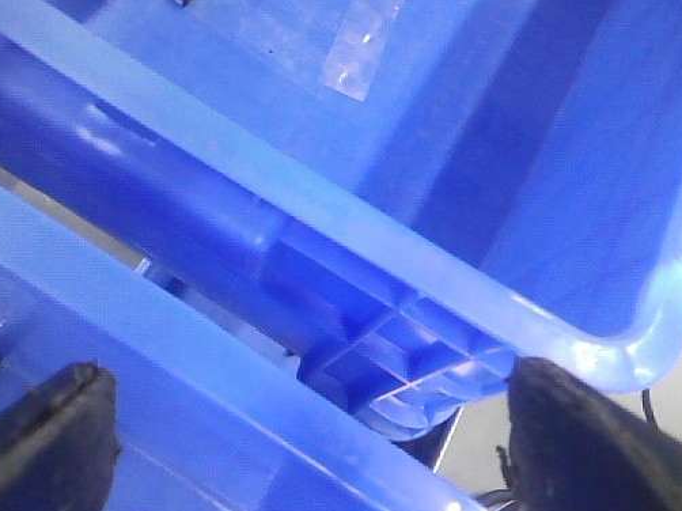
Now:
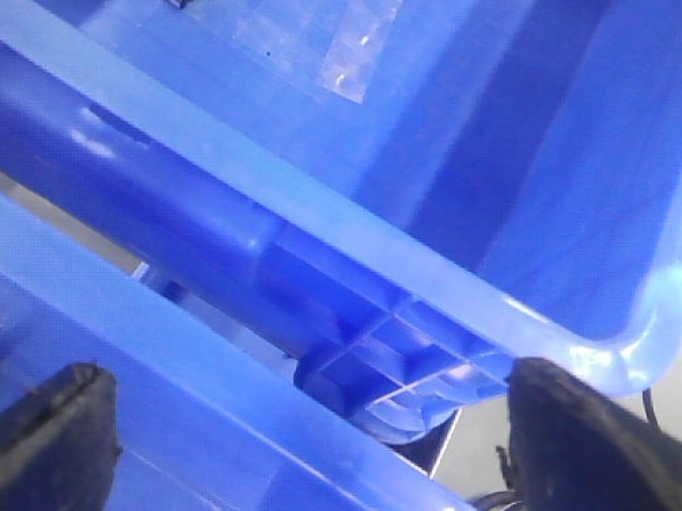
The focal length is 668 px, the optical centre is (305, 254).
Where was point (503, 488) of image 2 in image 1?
[503, 487]
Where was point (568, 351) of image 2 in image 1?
[573, 347]
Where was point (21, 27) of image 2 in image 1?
[27, 23]
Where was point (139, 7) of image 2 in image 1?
[141, 5]
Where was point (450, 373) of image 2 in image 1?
[454, 369]
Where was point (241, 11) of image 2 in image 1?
[243, 8]
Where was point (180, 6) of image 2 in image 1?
[182, 3]
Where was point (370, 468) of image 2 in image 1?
[376, 463]
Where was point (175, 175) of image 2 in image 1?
[181, 172]
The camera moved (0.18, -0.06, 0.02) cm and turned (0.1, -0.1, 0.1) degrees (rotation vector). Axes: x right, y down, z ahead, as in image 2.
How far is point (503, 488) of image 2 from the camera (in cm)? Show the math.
Same point in image 1: (503, 487)
Lens distortion: small
With the camera's turn undone = (503, 487) rotated by (-0.1, 0.1, -0.1) degrees = (505, 488)
Parallax in x = 505 - 503 = 2 px, too small to triangulate
Depth ~ 35.0 cm
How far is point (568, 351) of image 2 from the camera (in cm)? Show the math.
Same point in image 1: (573, 347)
Lens distortion: small
With the camera's turn undone = (573, 347) rotated by (-0.1, 0.1, -0.1) degrees = (575, 348)
Parallax in x = 575 - 568 = 7 px, too small to triangulate
Depth ~ 17.7 cm
